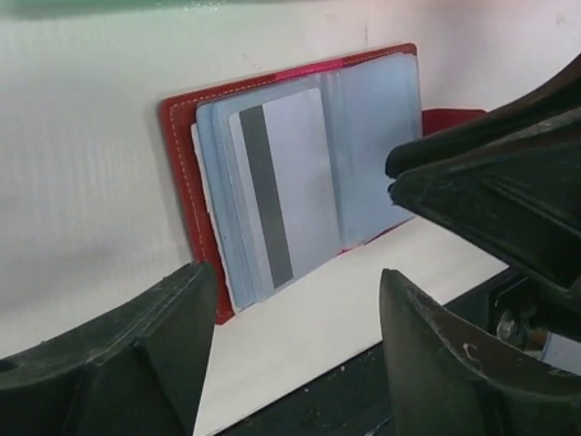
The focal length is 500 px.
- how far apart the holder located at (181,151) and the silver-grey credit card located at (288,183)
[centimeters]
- ~5.7 cm.
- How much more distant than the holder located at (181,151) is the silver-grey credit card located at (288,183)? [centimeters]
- ~3.4 cm.
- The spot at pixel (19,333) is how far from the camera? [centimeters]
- ~18.6 cm.
